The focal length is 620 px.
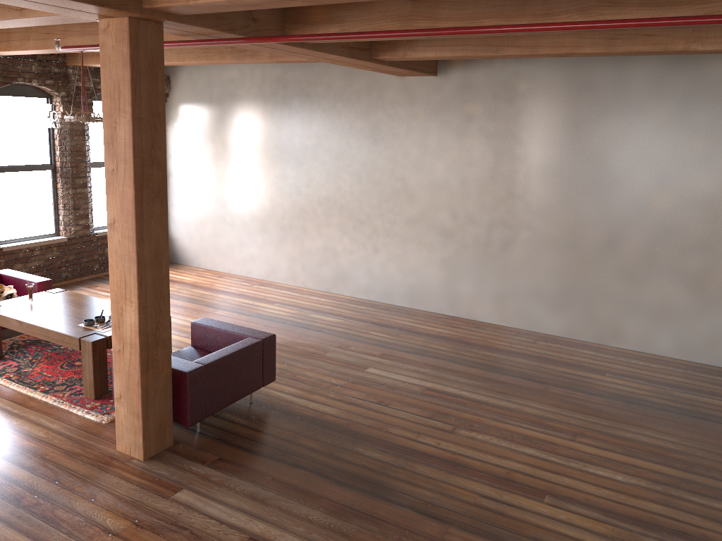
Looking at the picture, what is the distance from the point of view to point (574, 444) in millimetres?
4996

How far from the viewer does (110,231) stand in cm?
434

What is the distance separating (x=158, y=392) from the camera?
4568mm

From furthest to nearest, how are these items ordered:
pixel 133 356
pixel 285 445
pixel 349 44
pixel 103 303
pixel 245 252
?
pixel 245 252
pixel 103 303
pixel 349 44
pixel 285 445
pixel 133 356

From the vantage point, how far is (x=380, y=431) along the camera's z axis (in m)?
5.10

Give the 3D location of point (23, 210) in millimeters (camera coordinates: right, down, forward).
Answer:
(-4689, -437, 8680)

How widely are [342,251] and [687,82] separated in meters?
4.78

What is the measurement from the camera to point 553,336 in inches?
299

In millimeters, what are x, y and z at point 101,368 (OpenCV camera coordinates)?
(-2271, 1112, 5459)

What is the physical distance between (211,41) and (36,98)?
521 cm

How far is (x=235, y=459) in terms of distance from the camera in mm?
4598

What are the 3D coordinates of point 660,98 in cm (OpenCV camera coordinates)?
(320, -154, 668)

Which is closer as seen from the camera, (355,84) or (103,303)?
(103,303)

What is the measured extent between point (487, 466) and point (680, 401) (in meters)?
2.42

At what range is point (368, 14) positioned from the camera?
472cm

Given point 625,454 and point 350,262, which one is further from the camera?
point 350,262

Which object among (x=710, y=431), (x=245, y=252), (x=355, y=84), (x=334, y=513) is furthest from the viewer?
(x=245, y=252)

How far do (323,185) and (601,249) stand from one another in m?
3.86

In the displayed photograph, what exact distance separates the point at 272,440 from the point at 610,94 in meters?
5.13

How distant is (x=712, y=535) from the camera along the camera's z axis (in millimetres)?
3911

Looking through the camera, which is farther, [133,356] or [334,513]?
[133,356]

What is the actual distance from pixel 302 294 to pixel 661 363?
15.4 feet

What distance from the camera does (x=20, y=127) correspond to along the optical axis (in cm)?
853
